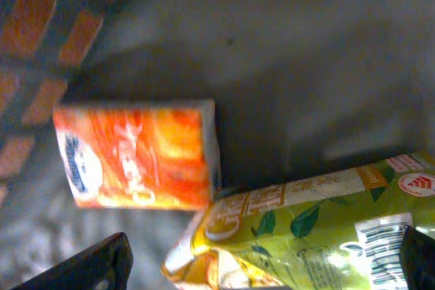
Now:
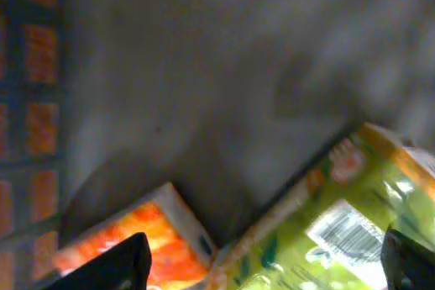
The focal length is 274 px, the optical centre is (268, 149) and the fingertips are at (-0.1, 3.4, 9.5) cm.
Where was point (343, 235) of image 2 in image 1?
[385, 244]
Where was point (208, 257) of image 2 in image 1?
[214, 190]
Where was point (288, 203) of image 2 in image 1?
[335, 184]
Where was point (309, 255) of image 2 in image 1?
[344, 246]
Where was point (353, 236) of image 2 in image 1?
[393, 250]
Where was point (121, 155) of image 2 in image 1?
[177, 45]
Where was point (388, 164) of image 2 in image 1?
out of view
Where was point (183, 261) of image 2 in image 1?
[193, 182]
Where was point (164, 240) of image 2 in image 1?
[186, 154]
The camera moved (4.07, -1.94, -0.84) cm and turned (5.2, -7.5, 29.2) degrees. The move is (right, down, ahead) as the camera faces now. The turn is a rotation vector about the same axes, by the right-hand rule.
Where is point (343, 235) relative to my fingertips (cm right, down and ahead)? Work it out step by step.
In image 1: (385, 244)
Lens distortion: small
With the camera's turn undone = (385, 244) rotated by (-5.2, 7.5, -29.2) degrees = (475, 193)
Disparity in x = 475 - 343 = 132 px
Pixels from centre = 475 - 268 = 207 px
Depth = (focal length × move right - pixels from centre × move ahead) / disparity = (274 × 4.07 - 207 × (-0.84)) / 132 = (1115.18 - (-173.88)) / 132 = 1289.06 / 132 = 9.8 cm
Right of the camera = (x - centre x) × depth / focal length = (343 - 268) × 9.8 / 274 = 2.7 cm
Down from the camera = (y - centre y) × depth / focal length = (235 - 149) × 9.8 / 274 = 3.1 cm
From the fingertips = (right, down, depth) - fingertips = (2.7, 3.1, 9.8) - (-0.1, 3.4, 9.5) = (2.8, -0.3, 0.3) cm
Between the fingers? maybe
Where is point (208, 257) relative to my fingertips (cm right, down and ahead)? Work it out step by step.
In image 1: (214, 190)
Lens distortion: small
With the camera's turn undone = (214, 190) rotated by (-5.2, 7.5, -29.2) degrees = (281, 227)
Disparity in x = 281 - 208 = 73 px
Pixels from centre = 281 - 268 = 13 px
Depth = (focal length × move right - pixels from centre × move ahead) / disparity = (274 × 4.07 - 13 × (-0.84)) / 73 = (1115.18 - (-10.92)) / 73 = 1126.1 / 73 = 15.4 cm
Right of the camera = (x - centre x) × depth / focal length = (208 - 268) × 15.4 / 274 = -3.4 cm
Down from the camera = (y - centre y) × depth / focal length = (257 - 149) × 15.4 / 274 = 6.1 cm
From the fingertips = (right, down, depth) - fingertips = (-3.4, 6.1, 15.4) - (-0.1, 3.4, 9.5) = (-3.3, 2.7, 5.9) cm
Between the fingers? no
